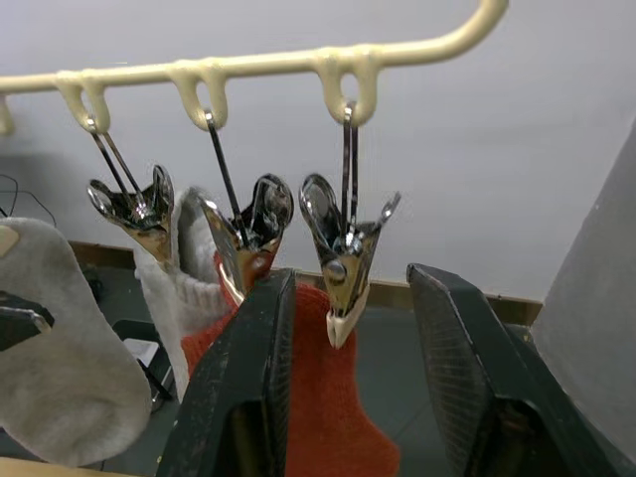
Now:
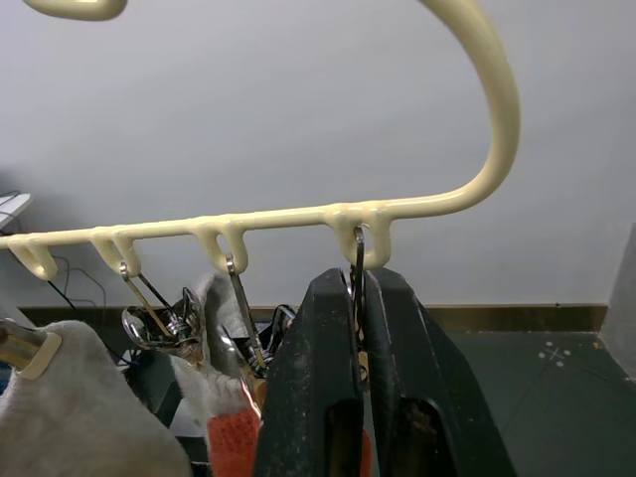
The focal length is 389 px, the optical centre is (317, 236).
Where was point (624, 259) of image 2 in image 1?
[565, 263]
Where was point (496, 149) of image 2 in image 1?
moved
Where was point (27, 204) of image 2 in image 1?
out of view
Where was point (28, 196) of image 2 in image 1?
out of view
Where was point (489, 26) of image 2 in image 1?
out of view
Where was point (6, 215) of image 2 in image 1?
out of view
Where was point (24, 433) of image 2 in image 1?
out of view
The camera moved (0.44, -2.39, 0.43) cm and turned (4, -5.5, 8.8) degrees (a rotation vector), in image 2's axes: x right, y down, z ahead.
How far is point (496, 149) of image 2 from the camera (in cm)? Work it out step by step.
In image 1: it moved, so can't triangulate
Depth by eye ≈ 8.8 cm
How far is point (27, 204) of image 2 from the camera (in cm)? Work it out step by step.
In image 1: out of view, so can't triangulate
Depth by eye ≈ 91.2 cm
